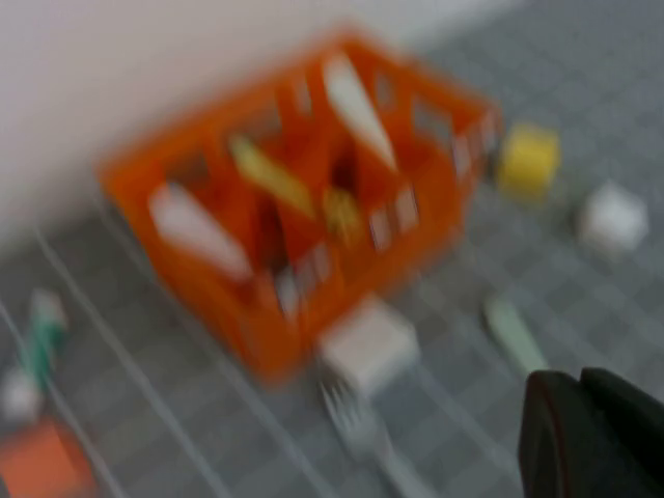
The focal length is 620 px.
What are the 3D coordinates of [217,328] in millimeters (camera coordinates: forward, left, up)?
(430, 76, -49)

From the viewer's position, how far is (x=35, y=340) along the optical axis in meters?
0.442

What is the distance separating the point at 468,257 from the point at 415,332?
0.075m

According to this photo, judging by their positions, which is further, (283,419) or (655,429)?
(283,419)

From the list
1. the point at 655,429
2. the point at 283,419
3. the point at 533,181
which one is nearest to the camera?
the point at 655,429

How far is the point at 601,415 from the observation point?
3.60 inches

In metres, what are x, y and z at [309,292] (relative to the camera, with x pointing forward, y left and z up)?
(0.395, 0.012, -0.022)

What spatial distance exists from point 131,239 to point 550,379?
0.426 m

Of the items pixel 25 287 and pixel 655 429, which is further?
pixel 25 287

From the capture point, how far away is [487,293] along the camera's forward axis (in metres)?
0.454

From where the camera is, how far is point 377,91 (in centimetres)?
49.1

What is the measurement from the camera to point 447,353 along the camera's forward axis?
43.1cm

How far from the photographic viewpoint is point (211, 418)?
1.352ft

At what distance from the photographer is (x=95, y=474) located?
1.299 feet

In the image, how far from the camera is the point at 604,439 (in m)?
0.084

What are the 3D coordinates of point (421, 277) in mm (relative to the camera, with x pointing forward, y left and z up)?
(462, -69, -15)

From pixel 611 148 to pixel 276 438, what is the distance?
35.5cm

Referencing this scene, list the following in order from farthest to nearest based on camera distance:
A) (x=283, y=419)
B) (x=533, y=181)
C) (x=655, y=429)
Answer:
(x=533, y=181) → (x=283, y=419) → (x=655, y=429)

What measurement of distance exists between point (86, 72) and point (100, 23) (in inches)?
1.60

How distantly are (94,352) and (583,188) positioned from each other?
388 millimetres

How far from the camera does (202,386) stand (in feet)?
1.389

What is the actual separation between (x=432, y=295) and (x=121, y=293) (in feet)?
0.744

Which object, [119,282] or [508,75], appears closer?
[119,282]
